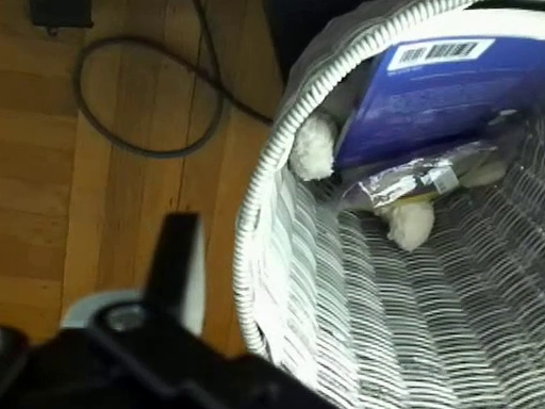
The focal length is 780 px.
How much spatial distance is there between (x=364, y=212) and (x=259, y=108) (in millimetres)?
484

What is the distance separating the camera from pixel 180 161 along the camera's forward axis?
1.159 m

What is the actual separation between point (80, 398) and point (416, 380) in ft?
1.337

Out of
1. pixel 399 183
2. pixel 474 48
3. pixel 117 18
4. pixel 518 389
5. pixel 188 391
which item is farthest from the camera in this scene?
pixel 117 18

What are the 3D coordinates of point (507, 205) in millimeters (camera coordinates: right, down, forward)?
(183, 0, 615)

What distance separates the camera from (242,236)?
0.381 metres

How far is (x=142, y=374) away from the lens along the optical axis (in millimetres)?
104

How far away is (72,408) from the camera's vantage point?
114 mm

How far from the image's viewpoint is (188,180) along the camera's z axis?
3.826 feet

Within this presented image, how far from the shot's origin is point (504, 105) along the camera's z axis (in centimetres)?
53.8

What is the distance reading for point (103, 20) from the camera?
3.503 ft

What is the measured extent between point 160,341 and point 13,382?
0.067 feet

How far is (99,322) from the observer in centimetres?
11.5

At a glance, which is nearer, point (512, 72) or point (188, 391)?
point (188, 391)

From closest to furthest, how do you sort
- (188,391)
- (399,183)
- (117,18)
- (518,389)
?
(188,391) → (518,389) → (399,183) → (117,18)

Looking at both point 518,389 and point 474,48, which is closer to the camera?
point 474,48

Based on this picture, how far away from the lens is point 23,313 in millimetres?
1247

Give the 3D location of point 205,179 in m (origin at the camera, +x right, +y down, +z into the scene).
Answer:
(-0.099, -0.038, 1.166)

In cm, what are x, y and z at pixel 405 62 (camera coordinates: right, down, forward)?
(7.1, -7.7, 41.8)

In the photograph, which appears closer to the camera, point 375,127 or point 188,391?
point 188,391

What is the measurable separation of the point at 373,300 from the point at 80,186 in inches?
27.82

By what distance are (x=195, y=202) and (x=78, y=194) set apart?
176 mm
